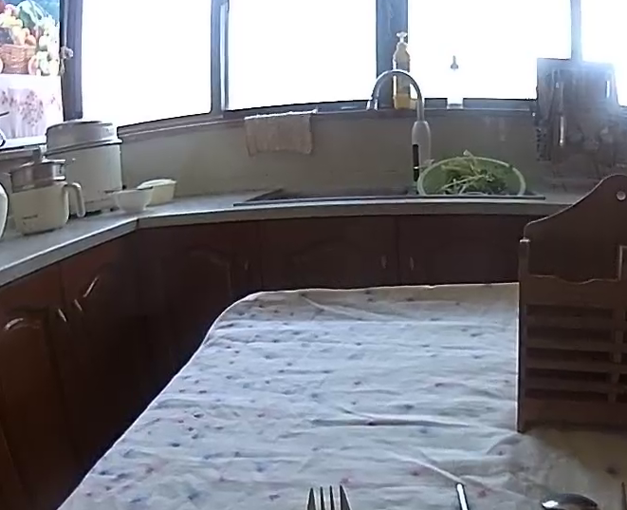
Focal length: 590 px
The point at [437, 217] — depth?
A) 1.40 meters B) 3.02 meters
A) 1.40 meters
How far is the point at [254, 348] from where the picture was taken?
A) 0.62 meters B) 1.17 meters
A) 0.62 meters
If you stretched a string from the point at [551, 330] straight to the point at [254, 348], how long would it be?
A) 0.54 meters B) 0.34 meters
B) 0.34 meters
Relative to the camera, is the point at [409, 189] nearer than the point at [551, 330]?
A) No B) Yes
A) No
I want to know how far the point at [409, 189] is from the point at [437, 217].
A) 0.90 meters B) 0.19 meters C) 0.41 meters
C) 0.41 meters
